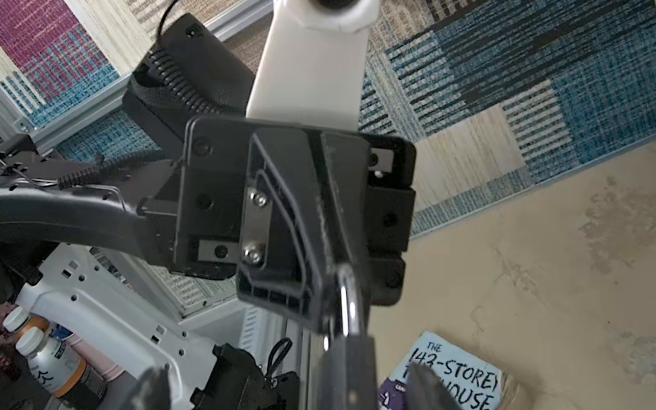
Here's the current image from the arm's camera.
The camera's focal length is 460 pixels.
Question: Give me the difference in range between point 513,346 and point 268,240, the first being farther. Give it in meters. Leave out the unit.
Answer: 0.345

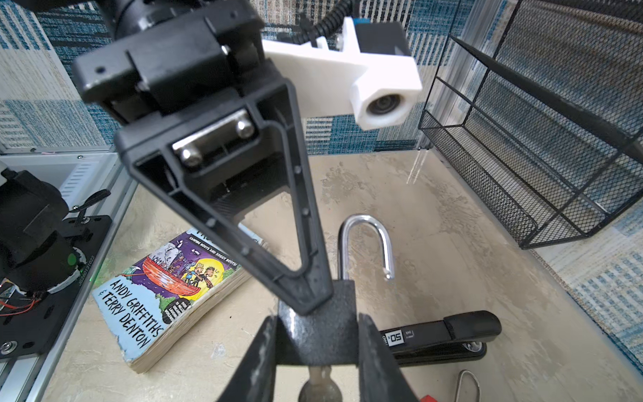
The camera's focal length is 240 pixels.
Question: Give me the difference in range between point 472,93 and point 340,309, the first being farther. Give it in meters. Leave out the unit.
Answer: 0.472

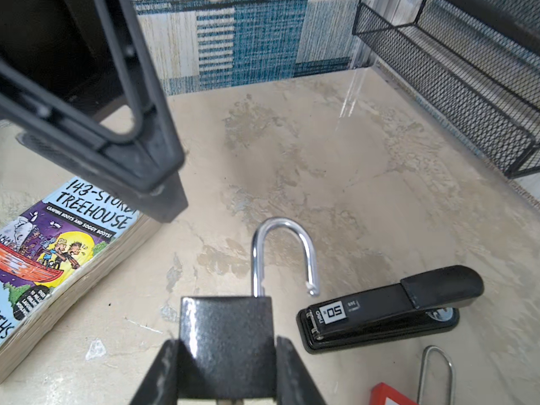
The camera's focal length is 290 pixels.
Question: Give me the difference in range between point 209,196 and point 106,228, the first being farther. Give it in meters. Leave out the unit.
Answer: 0.082

